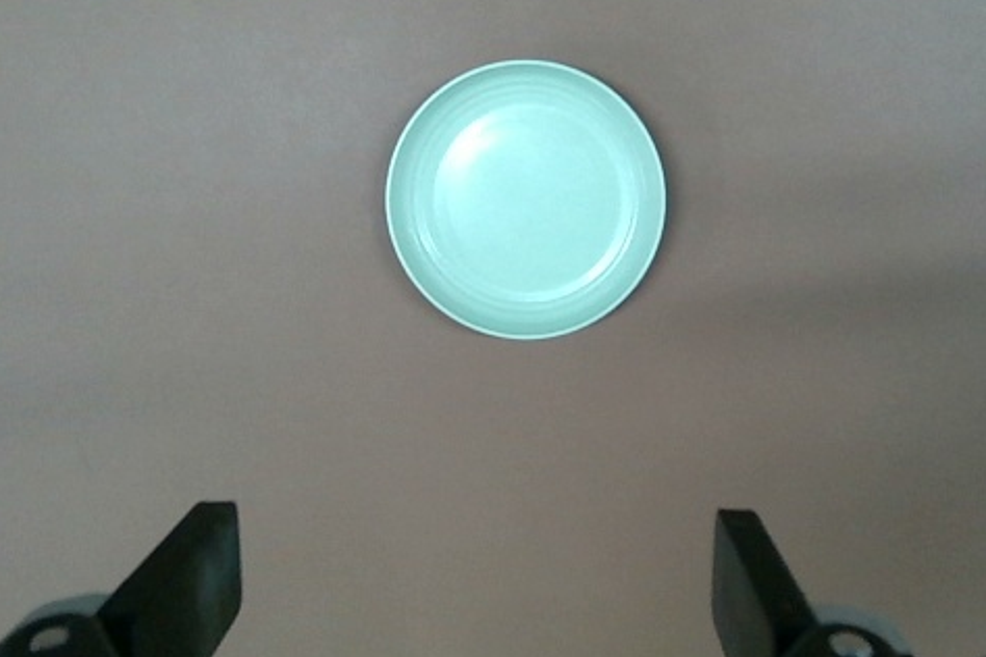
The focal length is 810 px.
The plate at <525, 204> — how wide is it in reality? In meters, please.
0.20 meters, roughly.
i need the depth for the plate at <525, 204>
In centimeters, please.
About 60 centimeters from the camera.
